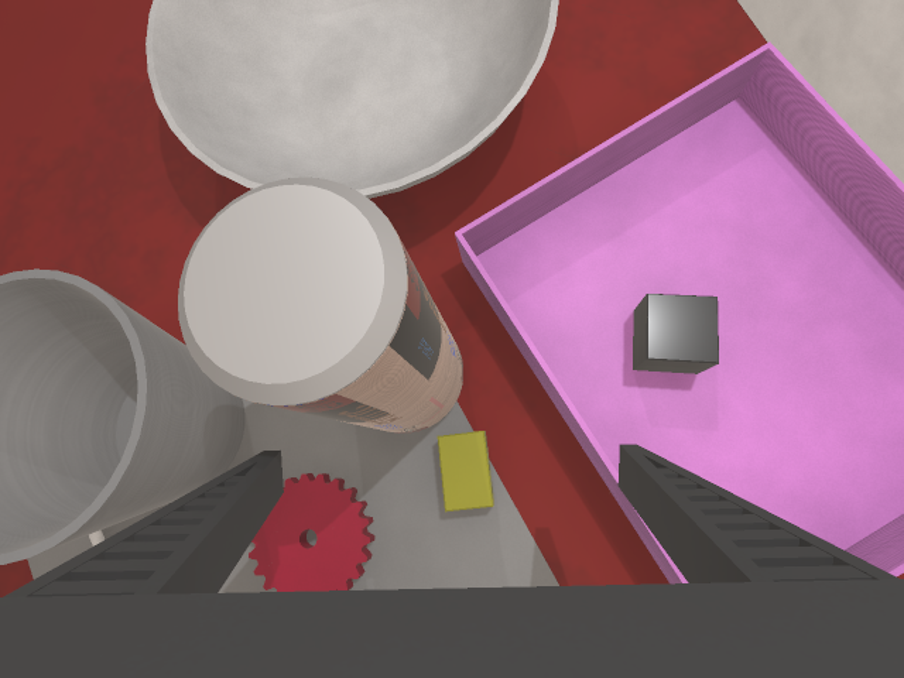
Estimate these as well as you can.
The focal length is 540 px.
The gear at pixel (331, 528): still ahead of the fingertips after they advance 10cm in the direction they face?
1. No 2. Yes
1. No
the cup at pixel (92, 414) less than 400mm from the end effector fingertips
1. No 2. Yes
2. Yes
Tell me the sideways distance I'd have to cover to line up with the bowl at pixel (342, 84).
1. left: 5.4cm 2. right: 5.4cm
1. left: 5.4cm
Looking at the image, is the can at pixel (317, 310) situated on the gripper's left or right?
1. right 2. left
2. left
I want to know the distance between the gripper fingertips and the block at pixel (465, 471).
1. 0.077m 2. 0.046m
1. 0.077m
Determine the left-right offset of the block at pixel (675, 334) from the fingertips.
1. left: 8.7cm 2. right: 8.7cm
2. right: 8.7cm
